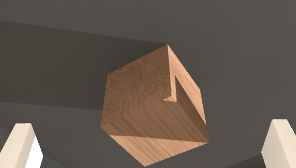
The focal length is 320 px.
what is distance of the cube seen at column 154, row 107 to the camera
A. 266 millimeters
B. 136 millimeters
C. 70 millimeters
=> B
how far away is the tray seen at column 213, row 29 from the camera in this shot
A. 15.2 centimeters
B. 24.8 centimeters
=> A
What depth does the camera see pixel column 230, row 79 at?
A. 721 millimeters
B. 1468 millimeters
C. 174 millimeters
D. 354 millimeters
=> C
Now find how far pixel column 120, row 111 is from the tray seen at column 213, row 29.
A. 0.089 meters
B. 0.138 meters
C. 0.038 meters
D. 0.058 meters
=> D
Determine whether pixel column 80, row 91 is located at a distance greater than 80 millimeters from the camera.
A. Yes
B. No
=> A
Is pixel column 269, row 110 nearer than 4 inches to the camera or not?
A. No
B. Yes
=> A
